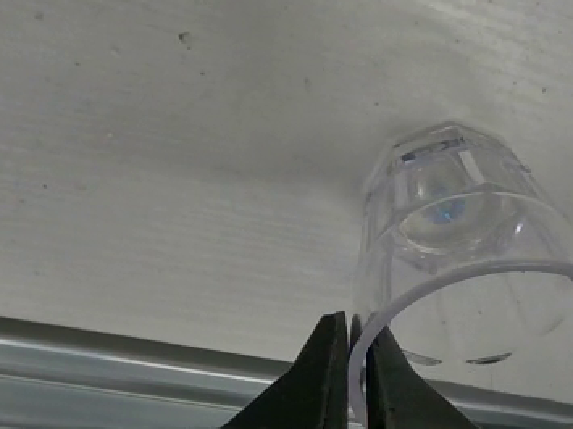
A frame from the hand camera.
[request] Is the gap between the camera and the surface at (2, 66) smaller than 8.1 cm? Yes or no?
[reply] No.
[request] Measure how far the surface at (163, 100) and the surface at (357, 245) are from each other. Answer in cm. Tell me briefly.
[reply] About 7.2 cm apart.
[request] For this image, is the surface at (66, 257) less than 14 cm away from the camera? Yes or no?
[reply] No.
[request] Estimate the camera's range to the surface at (163, 100). Answer in cm. Answer in a sentence.
[reply] That's 17.3 cm.
